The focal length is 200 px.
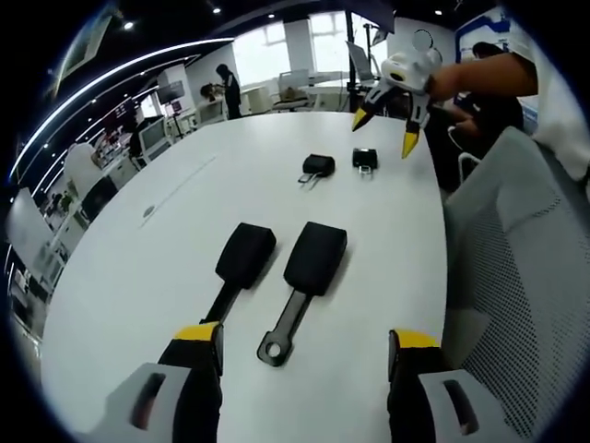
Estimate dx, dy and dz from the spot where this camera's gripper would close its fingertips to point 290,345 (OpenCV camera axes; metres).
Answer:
(-0.015, 0.046, 0.047)

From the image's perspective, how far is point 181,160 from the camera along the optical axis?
0.554 m

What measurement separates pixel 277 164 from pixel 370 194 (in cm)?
20.7

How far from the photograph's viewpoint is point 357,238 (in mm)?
243

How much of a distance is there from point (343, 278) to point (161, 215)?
382mm

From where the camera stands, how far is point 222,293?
0.205m

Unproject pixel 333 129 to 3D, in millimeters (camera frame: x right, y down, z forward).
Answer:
(91, -314, 521)

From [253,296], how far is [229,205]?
18.3cm

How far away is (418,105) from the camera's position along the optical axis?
238 mm

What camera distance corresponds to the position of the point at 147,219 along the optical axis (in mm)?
342

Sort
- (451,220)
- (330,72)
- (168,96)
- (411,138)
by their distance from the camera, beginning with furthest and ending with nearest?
(330,72)
(168,96)
(411,138)
(451,220)

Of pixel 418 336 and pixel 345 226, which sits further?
pixel 345 226

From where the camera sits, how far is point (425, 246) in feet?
0.720

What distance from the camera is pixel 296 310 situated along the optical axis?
183 mm

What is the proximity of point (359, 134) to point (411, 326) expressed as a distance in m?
0.499

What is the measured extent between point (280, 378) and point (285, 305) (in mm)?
77

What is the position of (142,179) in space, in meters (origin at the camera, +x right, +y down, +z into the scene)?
(-0.608, -0.209, 0.533)

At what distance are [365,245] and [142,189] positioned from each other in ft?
2.178

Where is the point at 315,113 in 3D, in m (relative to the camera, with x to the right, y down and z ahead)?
(0.053, -0.495, 0.692)

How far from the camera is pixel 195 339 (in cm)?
7.8

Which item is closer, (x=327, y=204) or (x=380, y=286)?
(x=380, y=286)

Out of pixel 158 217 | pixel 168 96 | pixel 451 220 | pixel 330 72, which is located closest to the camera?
pixel 451 220

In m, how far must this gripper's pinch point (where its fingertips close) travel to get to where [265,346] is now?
0.074

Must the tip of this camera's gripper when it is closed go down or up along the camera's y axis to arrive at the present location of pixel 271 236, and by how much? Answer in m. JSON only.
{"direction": "up", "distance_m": 0.056}

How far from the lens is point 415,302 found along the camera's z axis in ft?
0.579

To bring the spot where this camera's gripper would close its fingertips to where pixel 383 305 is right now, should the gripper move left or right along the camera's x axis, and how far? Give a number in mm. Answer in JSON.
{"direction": "right", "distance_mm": 81}

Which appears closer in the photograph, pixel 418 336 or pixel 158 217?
pixel 418 336
